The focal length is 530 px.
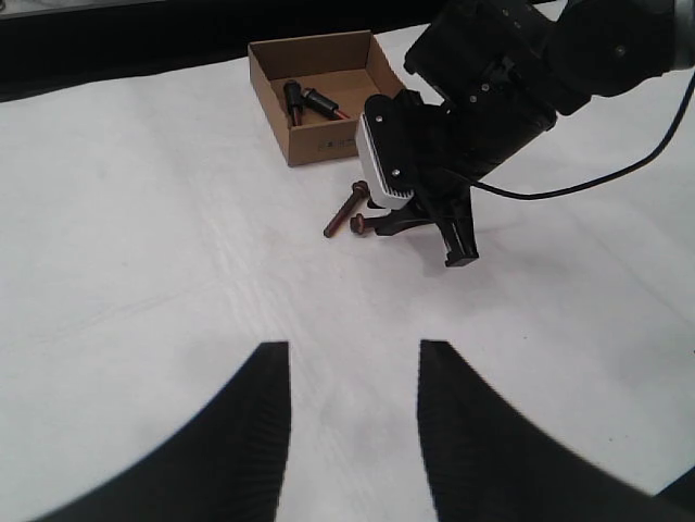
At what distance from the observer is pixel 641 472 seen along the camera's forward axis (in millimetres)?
400

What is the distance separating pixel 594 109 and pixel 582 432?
0.406 metres

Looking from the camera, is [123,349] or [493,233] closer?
[123,349]

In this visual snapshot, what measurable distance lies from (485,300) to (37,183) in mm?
414

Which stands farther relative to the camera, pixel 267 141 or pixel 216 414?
pixel 267 141

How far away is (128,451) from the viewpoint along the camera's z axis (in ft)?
1.200

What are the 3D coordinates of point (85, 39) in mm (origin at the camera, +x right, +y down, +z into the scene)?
(-281, -211, 577)

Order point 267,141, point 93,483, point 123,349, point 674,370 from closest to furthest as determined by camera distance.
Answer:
1. point 93,483
2. point 123,349
3. point 674,370
4. point 267,141

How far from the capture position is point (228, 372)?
1.333 feet

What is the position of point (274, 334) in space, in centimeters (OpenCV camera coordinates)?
(-6.0, 7.7, 42.9)

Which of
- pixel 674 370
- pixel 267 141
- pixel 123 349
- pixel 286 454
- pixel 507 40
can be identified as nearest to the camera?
pixel 286 454

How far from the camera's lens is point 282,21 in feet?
2.182

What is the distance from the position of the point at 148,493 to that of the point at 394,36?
70.0cm

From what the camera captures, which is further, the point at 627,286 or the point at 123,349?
the point at 627,286

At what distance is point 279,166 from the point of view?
1.760ft

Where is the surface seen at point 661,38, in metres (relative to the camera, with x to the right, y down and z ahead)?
(0.153, -0.097, 0.265)

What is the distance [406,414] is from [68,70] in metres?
0.506

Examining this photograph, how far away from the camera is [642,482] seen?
0.396 m

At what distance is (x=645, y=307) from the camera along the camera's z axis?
490mm

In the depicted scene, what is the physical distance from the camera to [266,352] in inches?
4.33

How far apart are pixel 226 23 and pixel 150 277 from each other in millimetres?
342

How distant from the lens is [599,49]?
27.8 centimetres

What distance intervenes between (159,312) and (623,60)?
361 mm
